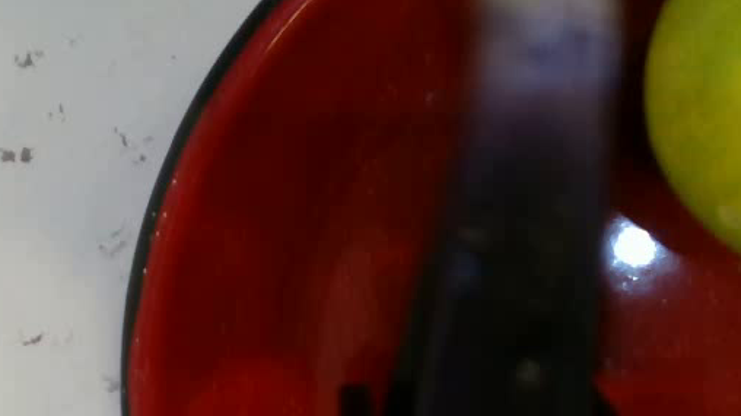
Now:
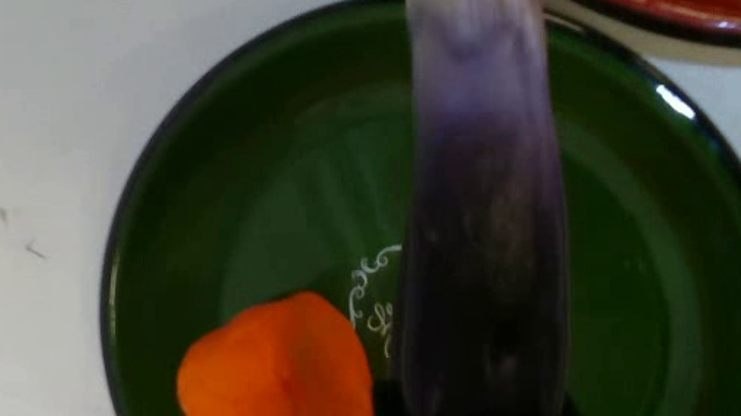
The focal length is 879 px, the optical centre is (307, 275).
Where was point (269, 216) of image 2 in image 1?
out of view
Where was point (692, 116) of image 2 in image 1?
out of view
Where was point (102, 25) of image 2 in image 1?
out of view
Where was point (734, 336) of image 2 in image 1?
out of view
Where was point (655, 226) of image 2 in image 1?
out of view
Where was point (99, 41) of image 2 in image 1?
out of view
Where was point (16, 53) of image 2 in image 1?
out of view
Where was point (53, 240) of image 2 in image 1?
out of view
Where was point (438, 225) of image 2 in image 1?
moved
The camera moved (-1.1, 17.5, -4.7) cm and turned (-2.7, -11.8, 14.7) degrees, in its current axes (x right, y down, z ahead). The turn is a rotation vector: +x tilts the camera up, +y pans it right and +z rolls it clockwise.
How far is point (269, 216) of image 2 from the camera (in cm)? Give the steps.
Match in image 1: out of view, so can't triangulate
Depth ≈ 31.9 cm
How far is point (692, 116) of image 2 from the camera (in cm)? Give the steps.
Match in image 1: out of view, so can't triangulate
Depth ≈ 24.9 cm
